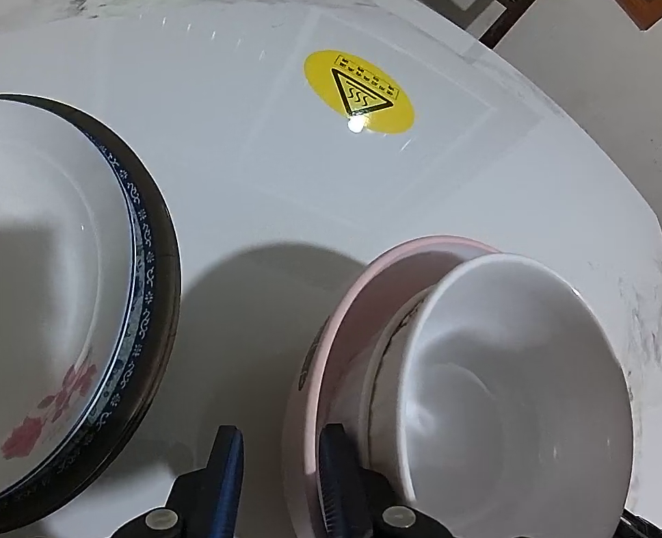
Prompt: Could you estimate how far the spot at pixel column 553, row 347 is from the camera? A rough figure will do. Say it as you would aloud.
Response: One hundred fifty-four millimetres.

Prompt: depth from camera for the spot at pixel column 396, row 526
A rough figure will do. Say it as you would aloud.
Response: Sixty-eight millimetres.

Prompt: What is the depth value of the spot at pixel column 368, row 282? A rough figure will do. Say it as you would aloud.
Response: One hundred thirty-five millimetres.

Prompt: What's the distance to the spot at pixel column 542, row 487 from the camera position? A rough figure will do. Say it as you would aloud.
Response: One hundred forty-three millimetres.

Prompt: how far away is the spot at pixel column 223, row 0 from the camera in this shot
A rough figure will do. Say it as you would aloud.
Response: Three hundred six millimetres.

Prompt: what is distance of the spot at pixel column 386, row 243 to the camera
A rough figure will do. Say it as you would aloud.
Response: Two hundred fifty-one millimetres.

Prompt: What is the Euclidean distance between the spot at pixel column 368, row 282 and the spot at pixel column 553, row 347? A rough figure will do. Say it as you would aloud.
Response: Eighty-six millimetres.

